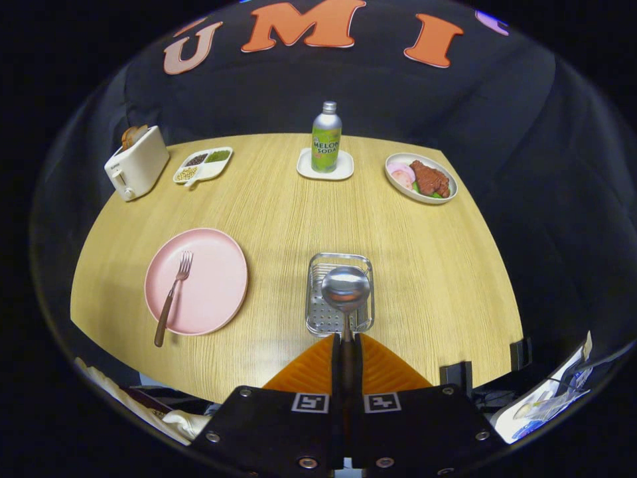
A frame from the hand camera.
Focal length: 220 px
Prompt: So how far away from us is the soda bottle at x=326, y=137 in this picture?
Response: 0.413m.

Prompt: What depth would a depth sensor at the camera report for the pink plate at x=210, y=292?
Response: 0.324m.

Prompt: Checking: how far is the wooden table at x=289, y=206 from my camera right now?
Response: 0.450m.

